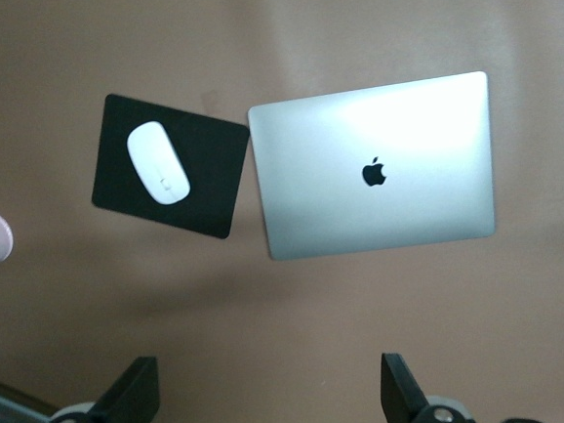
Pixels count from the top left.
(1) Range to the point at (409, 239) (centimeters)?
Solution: 50.4 cm.
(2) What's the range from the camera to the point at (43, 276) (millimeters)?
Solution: 587 mm.
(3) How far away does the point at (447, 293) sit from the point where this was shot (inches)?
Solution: 20.3 in.
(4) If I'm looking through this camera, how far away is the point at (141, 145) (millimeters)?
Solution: 512 mm.
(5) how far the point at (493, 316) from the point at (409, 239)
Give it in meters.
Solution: 0.164 m.
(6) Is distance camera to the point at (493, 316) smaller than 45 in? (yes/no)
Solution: Yes.
